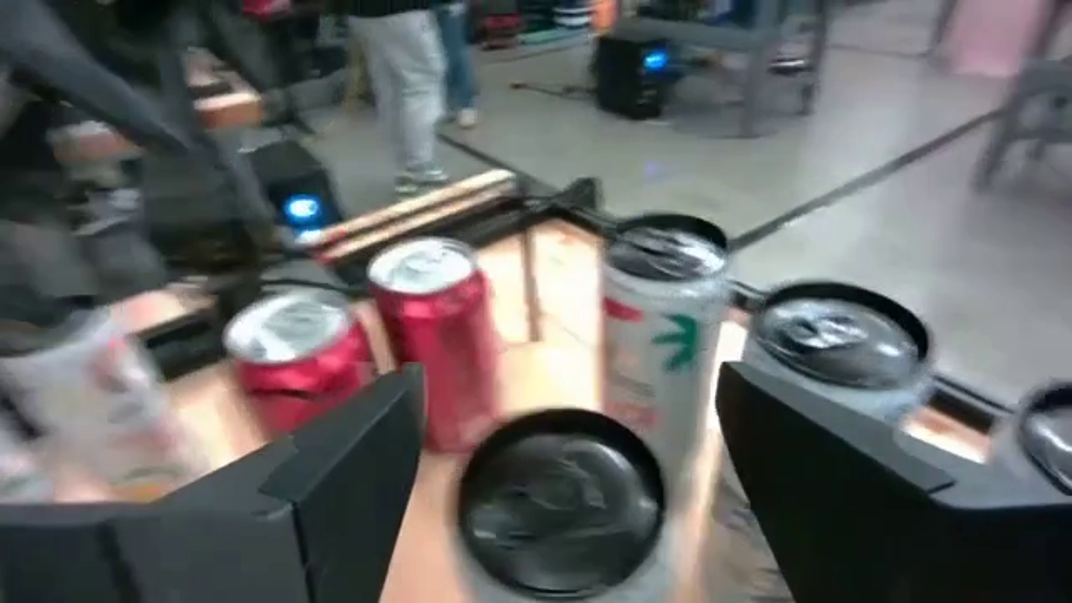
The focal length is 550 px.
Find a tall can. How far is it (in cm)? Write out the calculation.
Location: (667, 250)
Edge pixels: (602, 352), (714, 352)
Span in pixels = 714 - 602 = 112 px
Real span ≈ 4.8 cm
Distance from the camera = focal length · real span / span in pixels = 550 · 4.8 / 112 = 23.6 cm
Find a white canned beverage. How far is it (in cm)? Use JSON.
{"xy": [79, 376], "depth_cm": 29.4}
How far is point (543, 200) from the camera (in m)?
0.686
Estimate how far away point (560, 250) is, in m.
0.626
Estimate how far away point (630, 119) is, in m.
3.620
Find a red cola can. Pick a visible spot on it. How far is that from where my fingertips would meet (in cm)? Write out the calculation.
Where the fingertips would meet: pixel (586, 390), depth ≈ 10.9 cm
Red cola can: pixel (429, 282), depth ≈ 27.8 cm
Forward = object depth - fingertip depth = 27.8 - 10.9 = 16.9 cm
Right of the fingertips ≈ -6.4 cm
Down from the fingertips ≈ -2.6 cm
Total distance = √(forward² + right² + down²) = √(16.9² + (-6.4)² + (-2.6)²) = 18.3 cm
